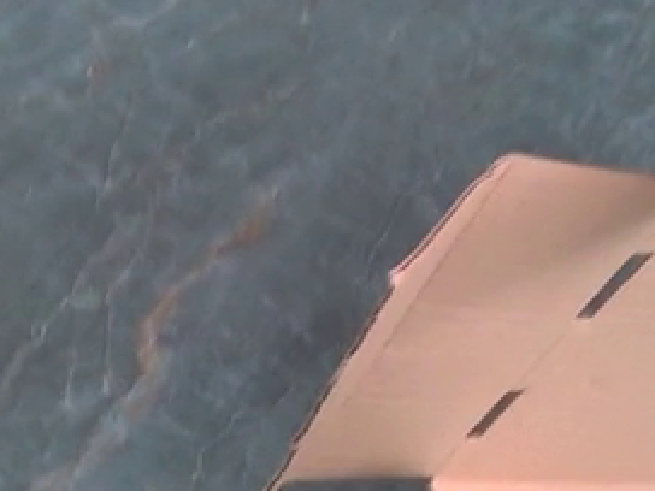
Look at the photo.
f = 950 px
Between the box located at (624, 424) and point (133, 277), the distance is 0.166 m.
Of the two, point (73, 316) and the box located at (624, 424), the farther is point (73, 316).
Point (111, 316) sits 0.314 m from the camera.
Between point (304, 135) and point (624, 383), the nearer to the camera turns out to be point (624, 383).
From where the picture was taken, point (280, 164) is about 0.365 m away.
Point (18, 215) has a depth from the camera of 0.324 m.
